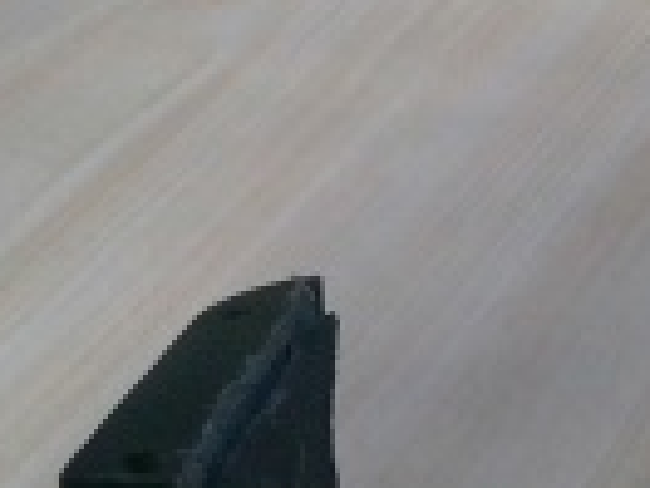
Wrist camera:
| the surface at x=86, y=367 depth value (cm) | 20.1 |
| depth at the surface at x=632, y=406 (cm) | 18.2 |
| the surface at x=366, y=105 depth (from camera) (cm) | 23.9 |
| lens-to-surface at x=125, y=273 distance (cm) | 21.5 |
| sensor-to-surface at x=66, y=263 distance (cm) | 21.8 |
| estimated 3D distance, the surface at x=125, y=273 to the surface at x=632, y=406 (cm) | 9.9 |
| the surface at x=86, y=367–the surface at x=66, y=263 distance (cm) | 2.5 |
